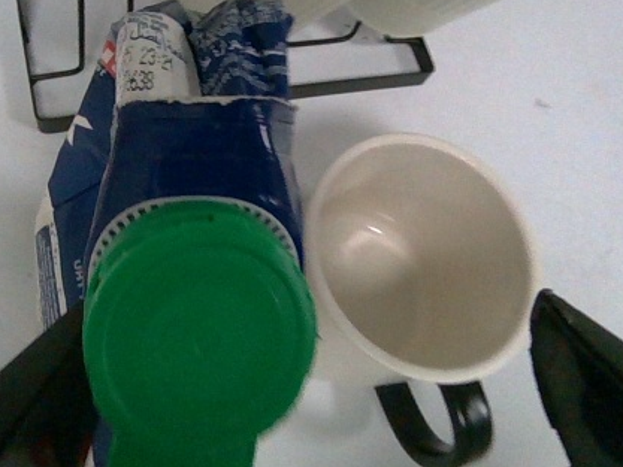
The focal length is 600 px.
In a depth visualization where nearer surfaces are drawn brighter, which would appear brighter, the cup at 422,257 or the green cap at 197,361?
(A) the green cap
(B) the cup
(A)
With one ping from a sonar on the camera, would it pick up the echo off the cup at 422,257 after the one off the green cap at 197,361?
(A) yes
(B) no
(A)
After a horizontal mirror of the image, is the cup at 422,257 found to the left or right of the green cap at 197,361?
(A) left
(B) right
(A)
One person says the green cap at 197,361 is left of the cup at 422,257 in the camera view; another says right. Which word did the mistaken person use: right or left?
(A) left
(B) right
(B)
